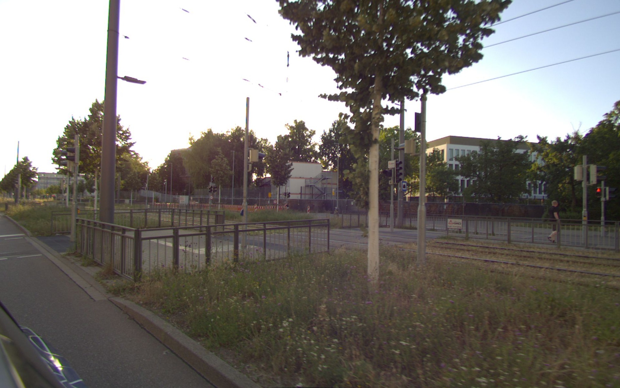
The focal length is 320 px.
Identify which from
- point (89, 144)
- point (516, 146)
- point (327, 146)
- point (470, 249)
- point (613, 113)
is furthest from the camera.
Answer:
point (327, 146)

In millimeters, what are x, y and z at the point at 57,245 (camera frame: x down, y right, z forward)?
(1578, -7703, 10020)

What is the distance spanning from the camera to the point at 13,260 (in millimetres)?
7714

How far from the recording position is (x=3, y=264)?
23.7 feet

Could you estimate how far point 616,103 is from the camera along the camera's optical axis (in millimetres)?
26183

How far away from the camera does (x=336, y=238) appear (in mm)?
12818

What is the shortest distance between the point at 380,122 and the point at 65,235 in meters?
13.5

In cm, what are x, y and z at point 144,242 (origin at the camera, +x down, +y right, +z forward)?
(158, -522, 1049)

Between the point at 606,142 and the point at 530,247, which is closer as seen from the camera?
the point at 530,247

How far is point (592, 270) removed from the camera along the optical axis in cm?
723

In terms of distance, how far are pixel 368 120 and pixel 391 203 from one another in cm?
3973

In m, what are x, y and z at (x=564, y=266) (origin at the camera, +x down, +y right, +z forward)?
(1.70, 6.14, 7.63)

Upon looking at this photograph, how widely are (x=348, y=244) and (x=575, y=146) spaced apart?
32572 millimetres

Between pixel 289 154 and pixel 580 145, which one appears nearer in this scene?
pixel 289 154

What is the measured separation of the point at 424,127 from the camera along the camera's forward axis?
6.36 m

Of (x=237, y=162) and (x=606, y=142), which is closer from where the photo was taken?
(x=606, y=142)

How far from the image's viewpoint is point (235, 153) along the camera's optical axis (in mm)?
66815

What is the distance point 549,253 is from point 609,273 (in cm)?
293

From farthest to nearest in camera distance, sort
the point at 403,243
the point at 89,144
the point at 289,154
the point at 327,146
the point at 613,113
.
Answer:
the point at 327,146 → the point at 613,113 → the point at 289,154 → the point at 89,144 → the point at 403,243

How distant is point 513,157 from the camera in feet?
155

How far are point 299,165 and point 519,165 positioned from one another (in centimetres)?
3438

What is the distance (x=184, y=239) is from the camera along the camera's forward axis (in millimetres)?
11657

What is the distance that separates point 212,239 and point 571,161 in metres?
33.9
